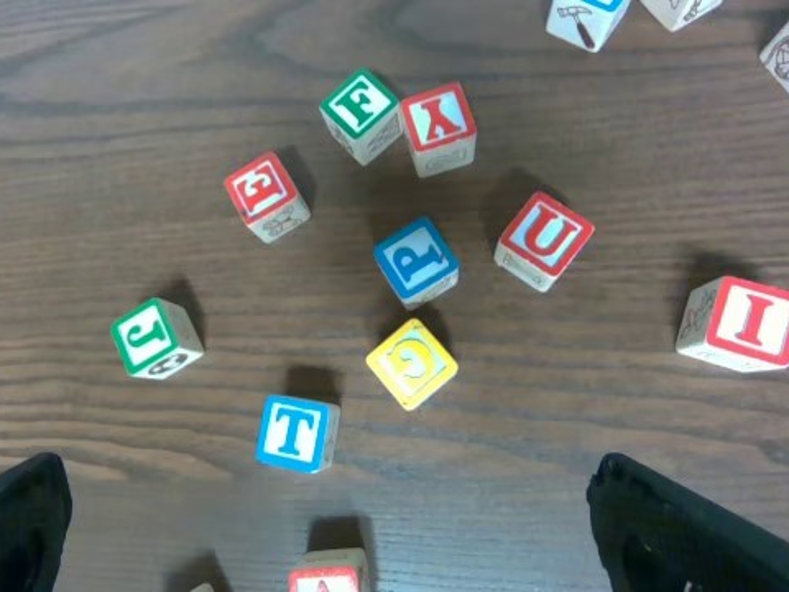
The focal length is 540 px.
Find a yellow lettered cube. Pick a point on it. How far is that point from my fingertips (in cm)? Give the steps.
Where the fingertips would meet: pixel (318, 486), depth ≈ 9.5 cm
Yellow lettered cube: pixel (411, 362), depth ≈ 23.5 cm
Ahead = object depth − fingertip depth = 23.5 − 9.5 = 14.0 cm
Right of the fingertips ≈ 3.9 cm
Down from the fingertips ≈ -0.5 cm
Total distance = √(ahead² + right² + down²) = √(14.0² + 3.9² + (-0.5)²) = 14.5 cm
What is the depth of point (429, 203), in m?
0.28
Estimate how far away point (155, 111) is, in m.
0.33
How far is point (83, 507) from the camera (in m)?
0.29
